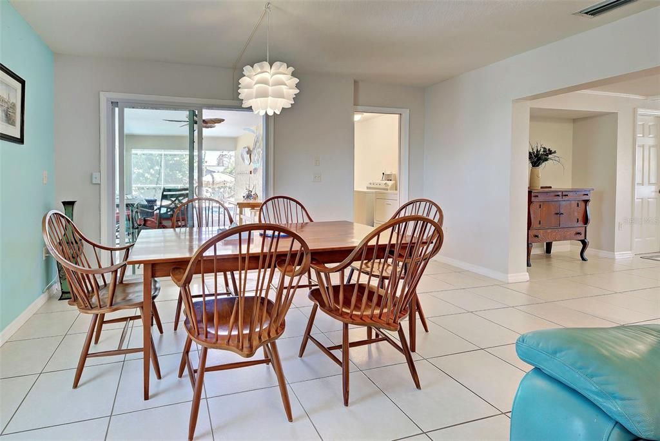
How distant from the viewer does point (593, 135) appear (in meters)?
5.98

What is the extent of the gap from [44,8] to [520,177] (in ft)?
14.6

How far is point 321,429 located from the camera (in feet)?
5.77

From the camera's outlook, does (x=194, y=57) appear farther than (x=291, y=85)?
Yes

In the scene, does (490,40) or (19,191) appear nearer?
(19,191)

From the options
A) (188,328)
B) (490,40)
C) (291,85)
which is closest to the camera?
(188,328)

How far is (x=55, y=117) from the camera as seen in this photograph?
13.3 feet

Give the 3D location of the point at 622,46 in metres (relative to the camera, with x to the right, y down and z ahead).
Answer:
(2.27, -1.35, 3.16)

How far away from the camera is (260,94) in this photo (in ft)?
8.72

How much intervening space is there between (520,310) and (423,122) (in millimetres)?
3059

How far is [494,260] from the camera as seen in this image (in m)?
4.54

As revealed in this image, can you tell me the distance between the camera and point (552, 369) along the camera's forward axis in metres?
1.17

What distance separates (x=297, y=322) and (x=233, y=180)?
2813mm

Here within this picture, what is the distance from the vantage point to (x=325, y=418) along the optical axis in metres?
1.84

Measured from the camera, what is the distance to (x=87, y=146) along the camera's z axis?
4164 mm

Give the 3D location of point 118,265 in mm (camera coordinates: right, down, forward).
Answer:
(-1017, 219, 1966)

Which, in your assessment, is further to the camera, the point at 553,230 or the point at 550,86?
the point at 553,230

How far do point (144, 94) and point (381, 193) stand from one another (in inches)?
164

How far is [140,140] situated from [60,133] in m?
0.72

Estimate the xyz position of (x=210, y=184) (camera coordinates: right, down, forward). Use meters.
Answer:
(-1.45, -0.44, 4.95)

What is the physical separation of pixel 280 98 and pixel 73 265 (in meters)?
1.55

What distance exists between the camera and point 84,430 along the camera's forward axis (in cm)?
172

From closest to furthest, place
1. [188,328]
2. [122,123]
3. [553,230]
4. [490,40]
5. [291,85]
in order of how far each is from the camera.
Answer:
[188,328], [291,85], [490,40], [122,123], [553,230]
